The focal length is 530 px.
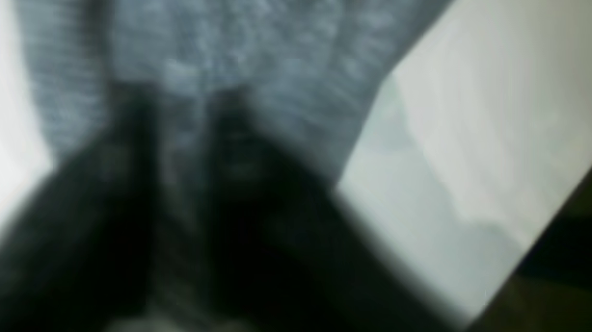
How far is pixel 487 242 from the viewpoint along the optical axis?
18.2cm

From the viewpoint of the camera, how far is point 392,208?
0.157 meters

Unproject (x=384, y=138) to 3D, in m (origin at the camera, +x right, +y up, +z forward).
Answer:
(0.024, 0.008, 0.156)

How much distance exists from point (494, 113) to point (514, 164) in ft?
0.062

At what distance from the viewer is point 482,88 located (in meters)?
0.186

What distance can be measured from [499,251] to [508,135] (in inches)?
1.52

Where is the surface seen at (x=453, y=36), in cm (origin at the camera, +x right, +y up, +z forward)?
(4.8, 4.1, 17.8)

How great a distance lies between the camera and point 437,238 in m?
0.168

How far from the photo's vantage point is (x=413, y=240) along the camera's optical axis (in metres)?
0.162

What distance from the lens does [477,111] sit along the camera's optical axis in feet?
0.602

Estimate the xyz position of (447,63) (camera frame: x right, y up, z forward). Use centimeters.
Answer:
(4.6, 3.2, 17.6)

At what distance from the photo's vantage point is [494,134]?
0.188 metres

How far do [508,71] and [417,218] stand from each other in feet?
0.218

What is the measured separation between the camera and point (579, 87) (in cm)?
21.9

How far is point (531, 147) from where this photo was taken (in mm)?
199
